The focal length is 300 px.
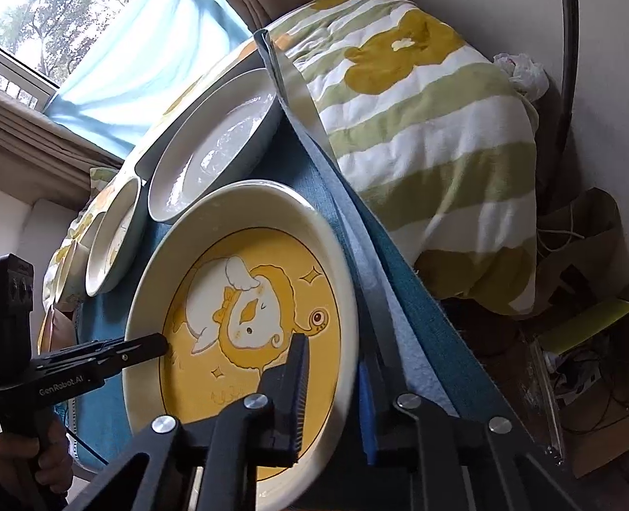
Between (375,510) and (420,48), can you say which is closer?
(375,510)

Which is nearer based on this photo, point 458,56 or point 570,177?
point 458,56

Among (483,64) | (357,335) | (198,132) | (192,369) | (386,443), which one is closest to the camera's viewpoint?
(386,443)

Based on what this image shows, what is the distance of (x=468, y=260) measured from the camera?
0.408 meters

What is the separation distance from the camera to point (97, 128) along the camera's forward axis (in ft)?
4.227

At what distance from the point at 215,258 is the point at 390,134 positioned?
1.097 ft

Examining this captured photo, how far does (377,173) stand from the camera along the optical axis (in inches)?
16.31

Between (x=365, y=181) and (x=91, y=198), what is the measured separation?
180.3cm

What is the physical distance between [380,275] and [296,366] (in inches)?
1.75

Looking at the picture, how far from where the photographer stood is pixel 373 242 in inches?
4.40

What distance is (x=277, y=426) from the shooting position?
0.072m

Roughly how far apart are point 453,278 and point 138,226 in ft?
1.468

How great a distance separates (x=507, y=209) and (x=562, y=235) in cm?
18.3

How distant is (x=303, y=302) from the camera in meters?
0.152

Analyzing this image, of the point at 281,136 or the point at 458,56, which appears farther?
the point at 458,56

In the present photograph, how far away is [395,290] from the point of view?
0.101 m

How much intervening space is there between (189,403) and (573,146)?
28.59 inches

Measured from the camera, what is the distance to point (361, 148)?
0.442 meters

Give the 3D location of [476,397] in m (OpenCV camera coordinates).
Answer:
(0.054, 0.048, 0.083)

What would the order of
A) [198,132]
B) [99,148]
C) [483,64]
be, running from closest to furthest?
1. [198,132]
2. [483,64]
3. [99,148]

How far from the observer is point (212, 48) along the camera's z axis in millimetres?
1162

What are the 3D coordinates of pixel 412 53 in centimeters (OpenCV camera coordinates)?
(17.3, -37.2, 43.9)

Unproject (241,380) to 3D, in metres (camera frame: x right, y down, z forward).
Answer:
(-0.042, 0.070, 0.156)
